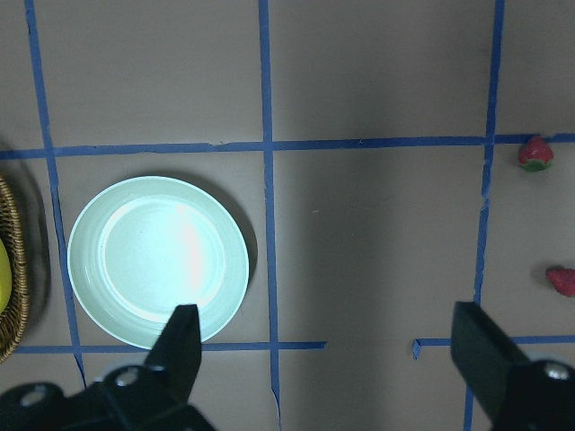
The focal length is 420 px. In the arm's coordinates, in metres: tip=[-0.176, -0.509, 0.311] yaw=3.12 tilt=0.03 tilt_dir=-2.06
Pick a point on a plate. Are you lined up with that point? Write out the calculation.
Plate: pixel (156, 246)
Going straight down, the gripper lands at: (307, 199)
Error right in the picture ≈ -0.170 m
Error up in the picture ≈ -0.052 m
Picture right, in the arm's axes = (cos(yaw), sin(yaw)) = (cos(3.12), sin(3.12)) = (-1.000, 0.022)
Picture up, in the arm's axes = (-sin(yaw), cos(yaw)) = (-0.022, -1.000)
Move = error right × picture right + error up × picture up = -0.170 × (-1.000, 0.022) + (-0.052) × (-0.022, -1.000) = (0.171, 0.048) m
Goal = tip + move = (-0.176, -0.509) + (0.171, 0.048) = (-0.005, -0.461) m
Length of the move = √(0.171² + 0.048²) = 0.178 m
Lined up (within 0.02 m)? 0.178 ≥ 0.02, so no
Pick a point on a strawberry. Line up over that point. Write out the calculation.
Strawberry: pixel (535, 154)
Going straight down, the gripper lands at: (307, 199)
Error right in the picture ≈ 0.232 m
Error up in the picture ≈ 0.047 m
Picture right, in the arm's axes = (cos(yaw), sin(yaw)) = (cos(3.12), sin(3.12)) = (-1.000, 0.022)
Picture up, in the arm's axes = (-sin(yaw), cos(yaw)) = (-0.022, -1.000)
Move = error right × picture right + error up × picture up = 0.232 × (-1.000, 0.022) + 0.047 × (-0.022, -1.000) = (-0.233, -0.042) m
Goal = tip + move = (-0.176, -0.509) + (-0.233, -0.042) = (-0.409, -0.551) m
Length of the move = √((-0.233)² + (-0.042)²) = 0.237 m
Lined up before moving (within 0.02 m)? 0.237 ≥ 0.02, so no
